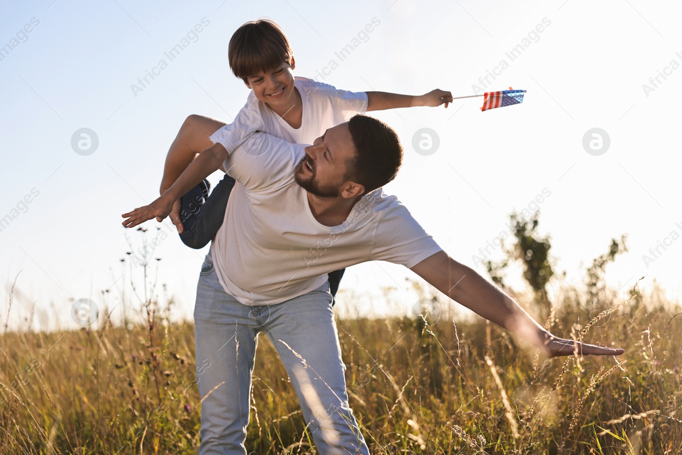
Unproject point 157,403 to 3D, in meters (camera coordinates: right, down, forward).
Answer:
(-1.40, 1.34, 3.85)

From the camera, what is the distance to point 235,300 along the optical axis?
2818mm

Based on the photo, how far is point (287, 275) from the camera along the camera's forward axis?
2.69 m

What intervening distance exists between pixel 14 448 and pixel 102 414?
1.15 meters

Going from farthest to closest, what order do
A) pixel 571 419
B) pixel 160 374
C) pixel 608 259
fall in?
1. pixel 608 259
2. pixel 160 374
3. pixel 571 419

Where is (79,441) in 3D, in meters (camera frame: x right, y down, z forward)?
(-1.60, 1.31, 3.11)

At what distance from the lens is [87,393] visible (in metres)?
4.71

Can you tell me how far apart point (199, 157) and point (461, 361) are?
9.28 ft

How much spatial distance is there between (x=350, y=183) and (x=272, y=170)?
41 centimetres

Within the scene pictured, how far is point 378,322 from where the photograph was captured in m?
5.51

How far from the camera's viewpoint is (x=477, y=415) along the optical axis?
2762 mm

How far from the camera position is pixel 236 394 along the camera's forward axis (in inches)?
107

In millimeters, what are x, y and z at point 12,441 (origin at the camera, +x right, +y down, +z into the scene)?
(-1797, 1171, 2779)

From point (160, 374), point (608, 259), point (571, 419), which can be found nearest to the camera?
point (571, 419)

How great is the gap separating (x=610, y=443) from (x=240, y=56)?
348cm

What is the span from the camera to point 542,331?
2236 mm

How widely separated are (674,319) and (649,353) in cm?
173

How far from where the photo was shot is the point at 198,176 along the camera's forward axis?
288 centimetres

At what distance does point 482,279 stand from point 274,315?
1115 mm

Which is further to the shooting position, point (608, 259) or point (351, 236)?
point (608, 259)

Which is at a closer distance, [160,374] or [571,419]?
[571,419]

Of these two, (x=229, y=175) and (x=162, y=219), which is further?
(x=229, y=175)

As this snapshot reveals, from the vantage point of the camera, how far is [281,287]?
8.87ft
